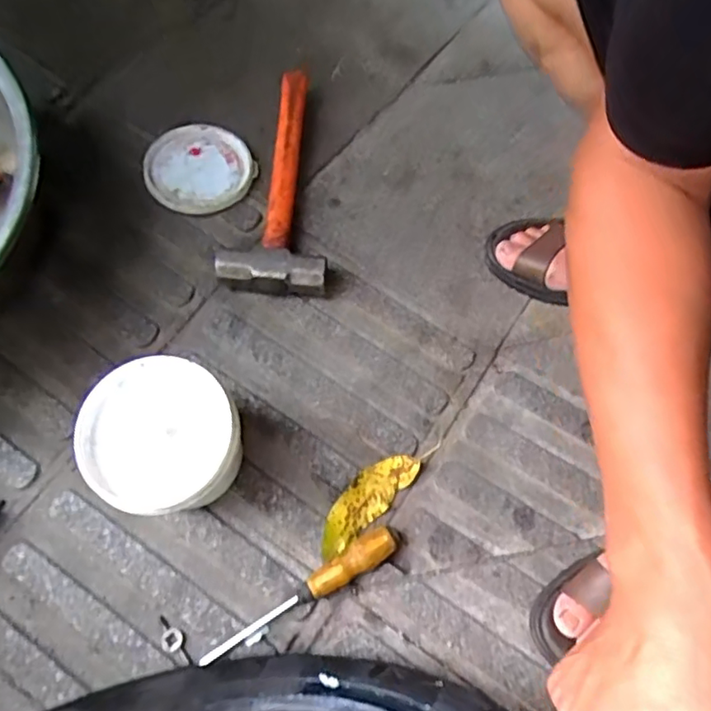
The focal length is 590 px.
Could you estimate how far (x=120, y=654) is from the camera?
0.529 m

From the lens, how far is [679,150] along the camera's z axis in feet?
0.959

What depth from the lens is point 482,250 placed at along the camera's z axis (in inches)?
27.50

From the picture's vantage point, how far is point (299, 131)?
0.729 meters

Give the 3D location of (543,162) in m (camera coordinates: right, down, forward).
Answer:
(0.247, -0.252, 0.772)

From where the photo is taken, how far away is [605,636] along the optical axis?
297mm

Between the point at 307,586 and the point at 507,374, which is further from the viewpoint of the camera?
the point at 507,374

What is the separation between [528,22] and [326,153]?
34.9 centimetres

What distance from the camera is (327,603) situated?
1.814 ft

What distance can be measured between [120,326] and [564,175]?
570 millimetres

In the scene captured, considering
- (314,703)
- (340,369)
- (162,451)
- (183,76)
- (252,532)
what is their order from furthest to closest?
(183,76), (340,369), (252,532), (162,451), (314,703)

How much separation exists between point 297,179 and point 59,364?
345mm

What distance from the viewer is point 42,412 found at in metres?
0.602

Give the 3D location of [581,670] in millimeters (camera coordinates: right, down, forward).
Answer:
(114, 158, 297)

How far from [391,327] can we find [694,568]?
1.376ft

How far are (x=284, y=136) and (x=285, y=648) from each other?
0.558 meters

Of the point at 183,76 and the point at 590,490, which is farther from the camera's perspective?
the point at 183,76

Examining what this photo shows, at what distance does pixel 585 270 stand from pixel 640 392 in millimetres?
78

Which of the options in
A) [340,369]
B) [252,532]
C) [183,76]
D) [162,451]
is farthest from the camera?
[183,76]

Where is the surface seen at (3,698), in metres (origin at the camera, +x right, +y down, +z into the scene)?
(-0.303, 0.296, 0.509)

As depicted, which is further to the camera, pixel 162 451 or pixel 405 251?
pixel 405 251

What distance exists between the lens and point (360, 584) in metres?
0.560

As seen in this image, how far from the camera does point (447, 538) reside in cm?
57.2
